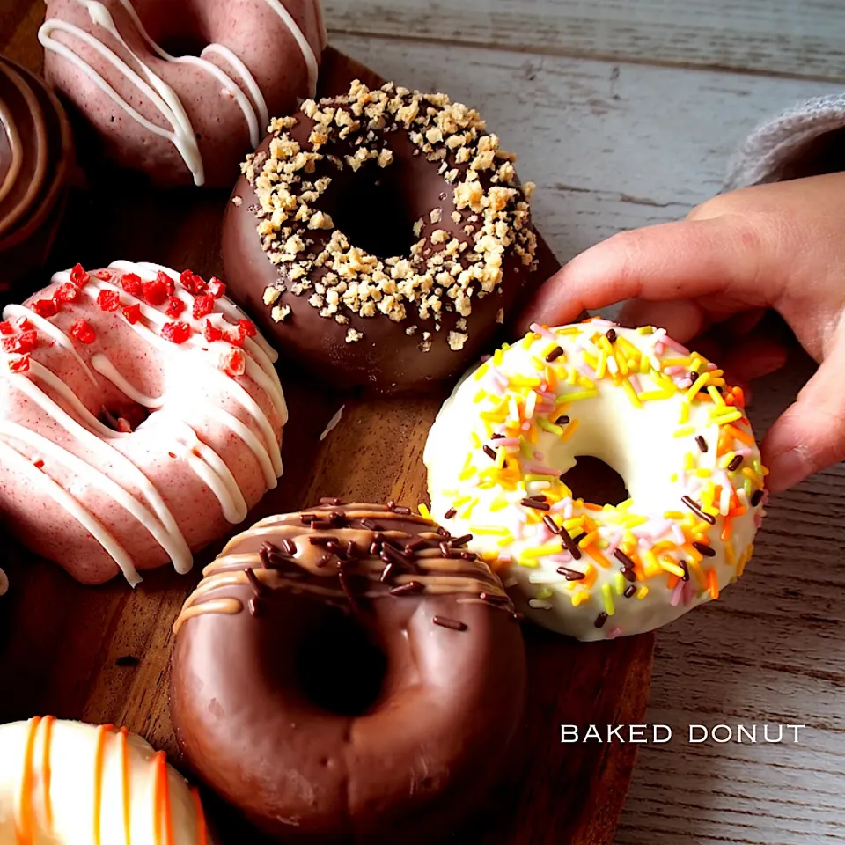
How wide must the gripper open to fit around the chocolate glazed donut at x=380, y=238? Tell me briefly. Answer: Something like 7.4 cm.
The chocolate glazed donut at x=380, y=238 is how far from the camera? Answer in a sentence. Answer: I'd estimate 38.3 cm.
